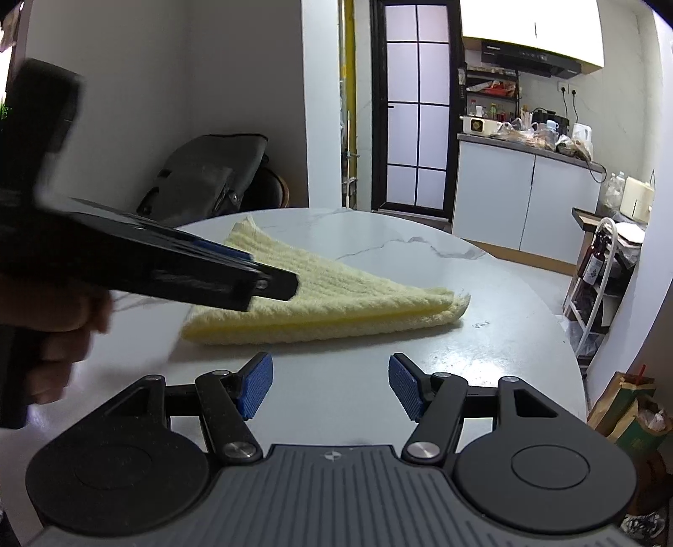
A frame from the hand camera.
In this image, the depth of pixel <360, 187> is roughly 100.8 inches.
Along the camera's viewing axis, pixel <206, 179> is 29.2 inches out.
Comparing how far pixel <353, 261> and pixel <356, 80> are from the camera, the farther is pixel <356, 80>.
Of pixel <404, 74> and pixel <287, 75>, the lower depth value goes to pixel <287, 75>.
Pixel <409, 324> sits 9.3 inches from the camera.
